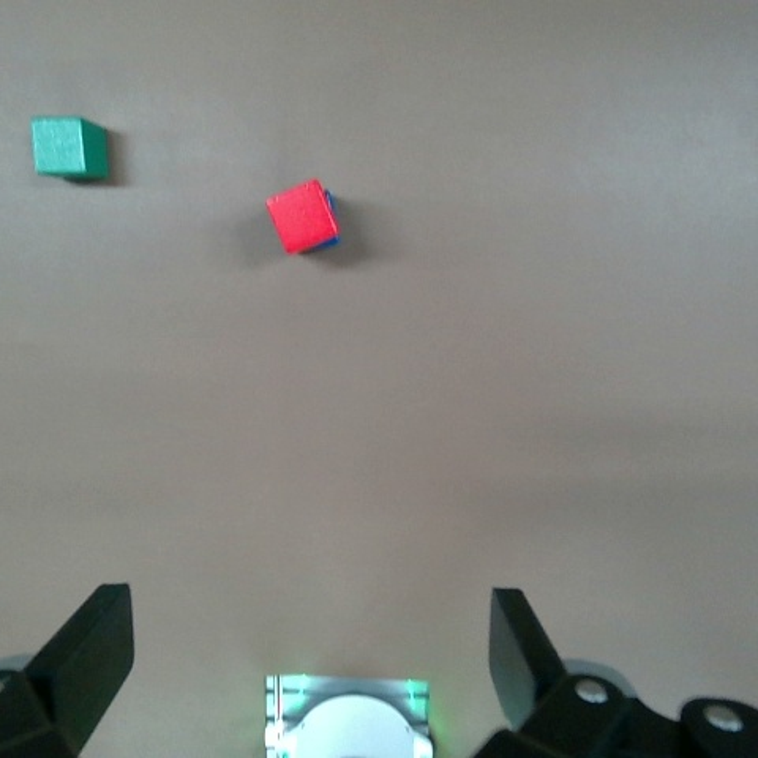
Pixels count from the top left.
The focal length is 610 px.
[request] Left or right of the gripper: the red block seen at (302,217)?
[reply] left
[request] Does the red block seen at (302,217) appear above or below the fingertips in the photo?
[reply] above
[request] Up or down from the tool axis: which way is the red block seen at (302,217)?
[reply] up
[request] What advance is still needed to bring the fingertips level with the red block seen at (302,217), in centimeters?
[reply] 39.1
